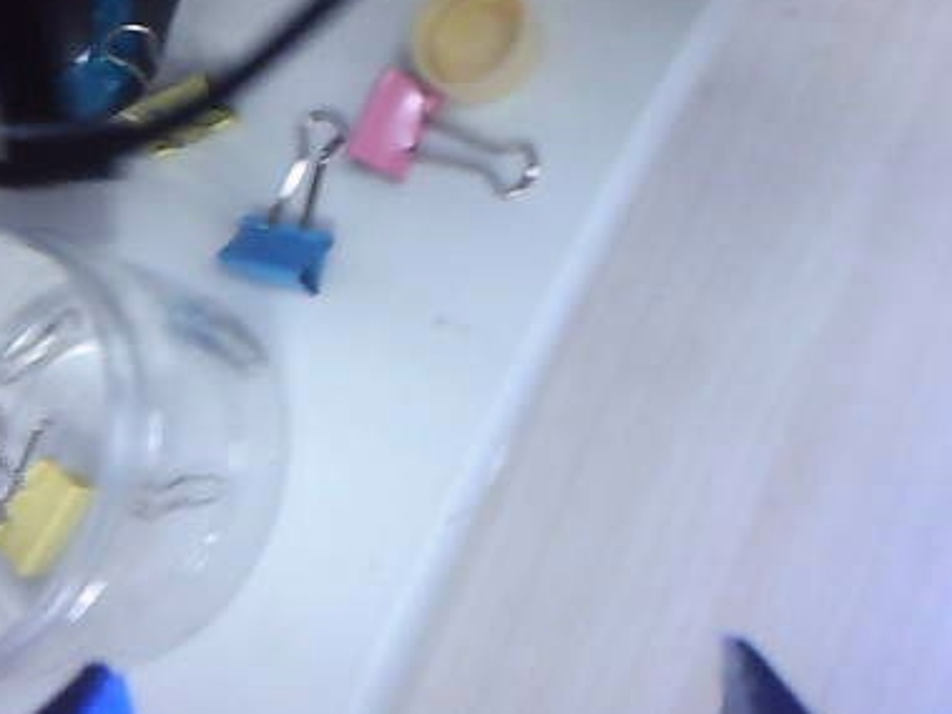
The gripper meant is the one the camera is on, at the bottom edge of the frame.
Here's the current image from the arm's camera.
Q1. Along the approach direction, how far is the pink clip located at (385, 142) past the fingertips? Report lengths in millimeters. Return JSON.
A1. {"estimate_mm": 201}

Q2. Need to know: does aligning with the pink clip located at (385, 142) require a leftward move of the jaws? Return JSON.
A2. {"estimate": true}

